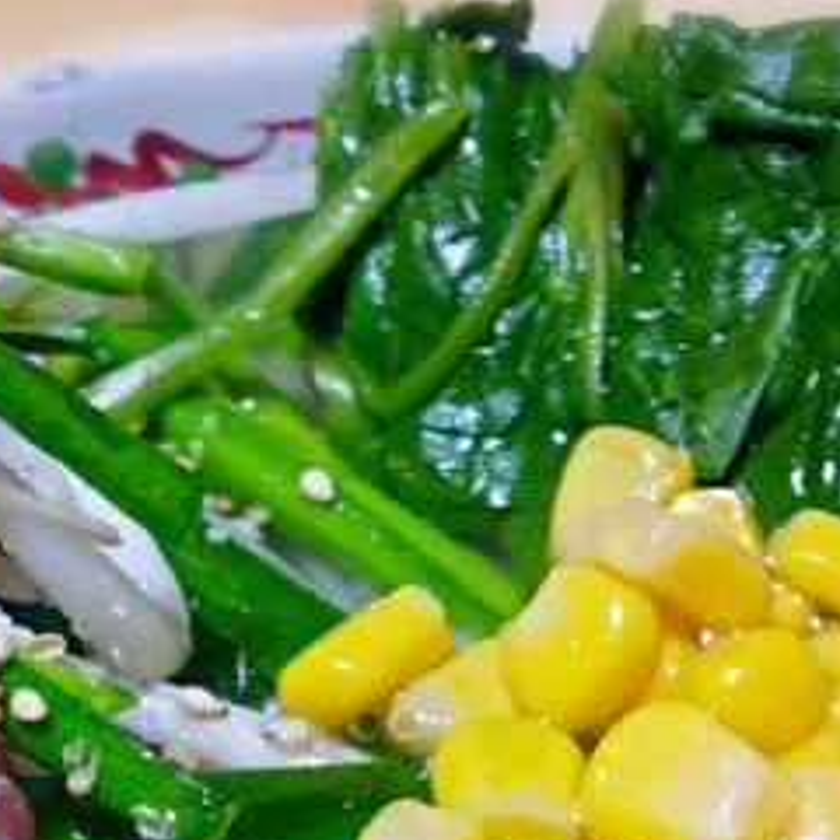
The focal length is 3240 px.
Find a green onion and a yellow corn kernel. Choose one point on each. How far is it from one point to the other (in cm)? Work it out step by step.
Green onion: at (138, 495), depth ≈ 19.0 cm
Yellow corn kernel: at (684, 796), depth ≈ 17.8 cm
Gap in the image plane ≈ 3.5 cm
Depth gap = 19.0 − 17.8 = 1.2 cm
Distance = √(gap in the image plane² + depth gap²) = √(3.5² + 1.2²) = 3.7 cm
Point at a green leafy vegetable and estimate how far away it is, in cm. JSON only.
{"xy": [715, 257], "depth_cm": 20.1}
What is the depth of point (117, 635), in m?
0.190
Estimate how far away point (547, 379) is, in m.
0.202
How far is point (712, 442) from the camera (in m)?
0.196
